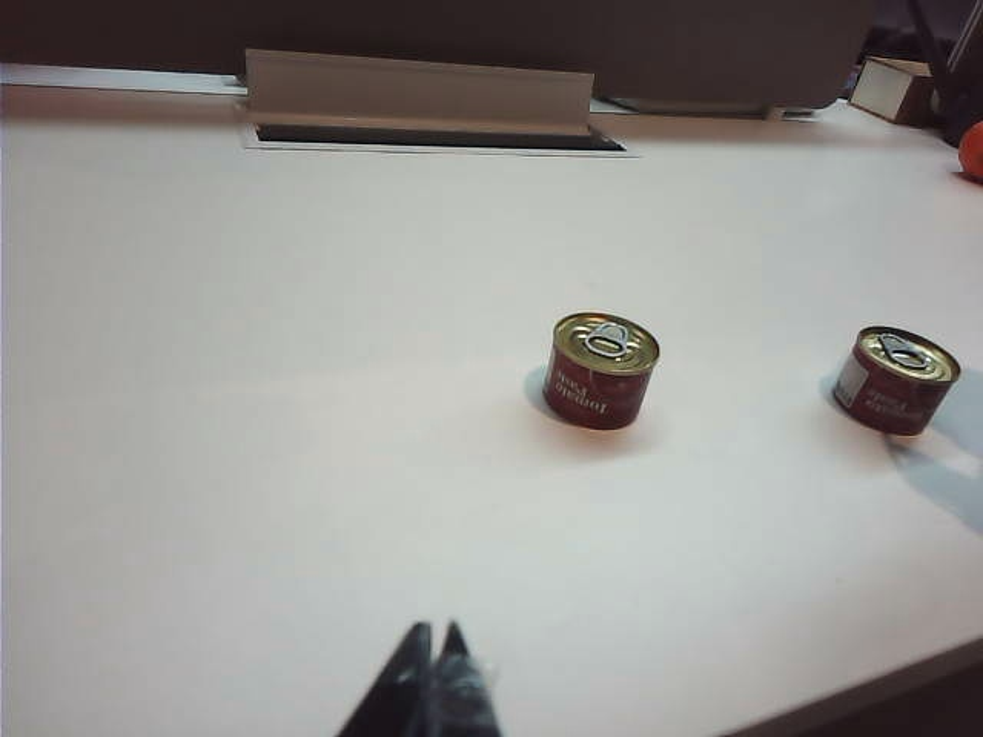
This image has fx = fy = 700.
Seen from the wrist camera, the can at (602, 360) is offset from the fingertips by 5.4 cm to the right.
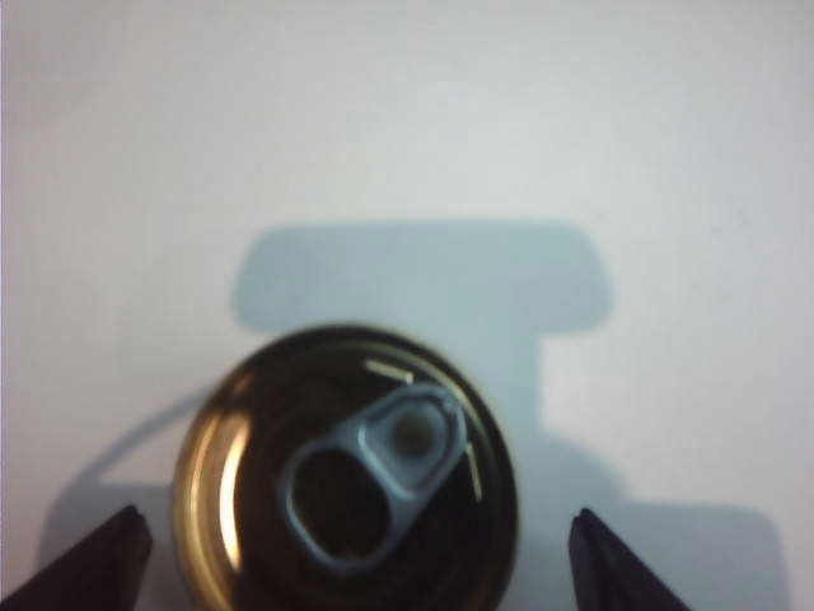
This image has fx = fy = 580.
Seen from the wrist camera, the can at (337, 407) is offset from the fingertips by 0.4 cm to the left.
